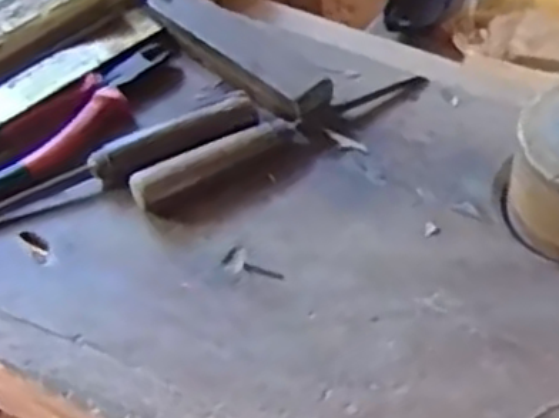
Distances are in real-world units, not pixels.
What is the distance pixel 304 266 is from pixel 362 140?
120mm

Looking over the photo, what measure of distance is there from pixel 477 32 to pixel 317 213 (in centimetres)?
32.9

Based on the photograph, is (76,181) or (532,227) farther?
(76,181)

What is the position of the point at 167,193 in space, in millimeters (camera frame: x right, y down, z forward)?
(-80, -11, 665)

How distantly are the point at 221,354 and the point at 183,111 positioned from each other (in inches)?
8.07

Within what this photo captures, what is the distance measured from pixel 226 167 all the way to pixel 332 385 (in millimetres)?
184

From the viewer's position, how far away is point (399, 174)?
0.67 meters

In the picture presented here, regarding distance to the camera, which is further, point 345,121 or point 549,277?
point 345,121

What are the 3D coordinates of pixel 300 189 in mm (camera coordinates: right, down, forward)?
(15, -14, 674)

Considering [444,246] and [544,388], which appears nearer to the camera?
[544,388]

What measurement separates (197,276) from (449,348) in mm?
177

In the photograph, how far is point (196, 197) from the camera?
669 millimetres

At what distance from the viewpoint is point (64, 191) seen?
0.69 meters

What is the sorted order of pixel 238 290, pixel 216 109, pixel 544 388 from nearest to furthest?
pixel 544 388 < pixel 238 290 < pixel 216 109

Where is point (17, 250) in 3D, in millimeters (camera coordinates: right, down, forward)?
(-188, 30, 673)

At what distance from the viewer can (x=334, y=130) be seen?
0.70 m

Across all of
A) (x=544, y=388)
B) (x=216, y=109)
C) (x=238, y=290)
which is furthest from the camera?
(x=216, y=109)

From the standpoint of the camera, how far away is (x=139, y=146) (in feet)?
2.21

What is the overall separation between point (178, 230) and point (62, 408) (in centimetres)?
14.6

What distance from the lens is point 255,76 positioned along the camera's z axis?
0.70 m

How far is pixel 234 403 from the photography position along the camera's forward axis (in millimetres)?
576

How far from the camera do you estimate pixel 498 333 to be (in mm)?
589

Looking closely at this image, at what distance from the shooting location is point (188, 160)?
2.205 feet
